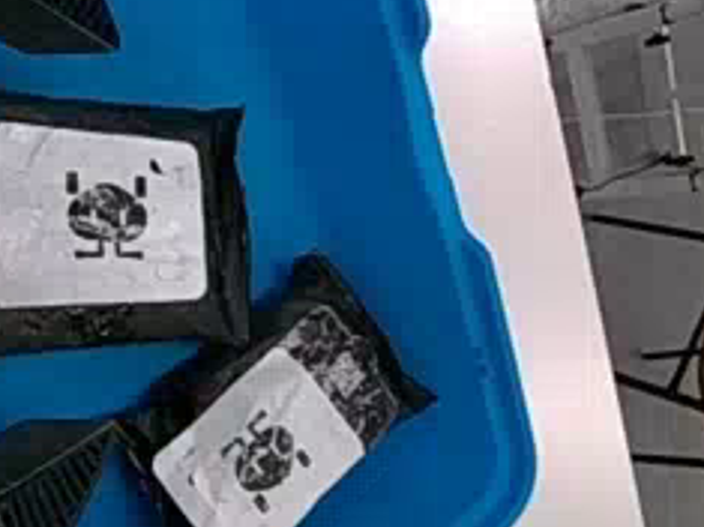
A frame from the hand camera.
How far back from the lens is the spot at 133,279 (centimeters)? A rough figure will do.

21 cm

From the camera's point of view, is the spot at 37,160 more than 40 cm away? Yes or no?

no

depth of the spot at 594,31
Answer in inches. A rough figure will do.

42 in

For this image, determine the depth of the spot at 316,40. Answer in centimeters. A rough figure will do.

25 cm

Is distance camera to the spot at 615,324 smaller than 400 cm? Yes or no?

yes

